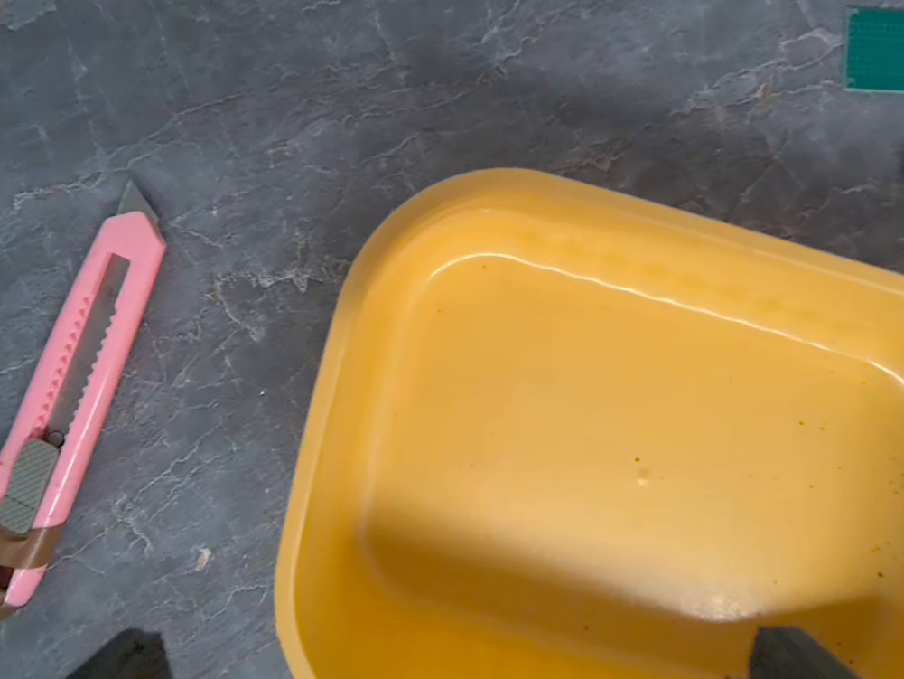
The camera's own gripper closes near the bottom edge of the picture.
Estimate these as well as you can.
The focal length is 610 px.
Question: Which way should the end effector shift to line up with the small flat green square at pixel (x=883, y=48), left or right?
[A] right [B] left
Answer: [A] right

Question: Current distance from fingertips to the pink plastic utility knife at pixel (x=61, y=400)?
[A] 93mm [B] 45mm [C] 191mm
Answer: [C] 191mm

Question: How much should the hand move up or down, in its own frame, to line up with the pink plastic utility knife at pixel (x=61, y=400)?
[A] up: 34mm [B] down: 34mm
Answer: [B] down: 34mm

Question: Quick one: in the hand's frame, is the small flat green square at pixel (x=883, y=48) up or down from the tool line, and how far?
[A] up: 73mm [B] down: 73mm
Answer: [A] up: 73mm

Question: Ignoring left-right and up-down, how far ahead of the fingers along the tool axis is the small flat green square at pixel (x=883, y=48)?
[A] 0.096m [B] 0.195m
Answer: [B] 0.195m

